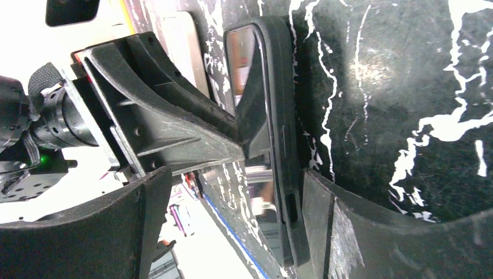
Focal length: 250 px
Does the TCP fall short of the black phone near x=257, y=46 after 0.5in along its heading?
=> yes
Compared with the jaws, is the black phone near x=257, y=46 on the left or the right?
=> right
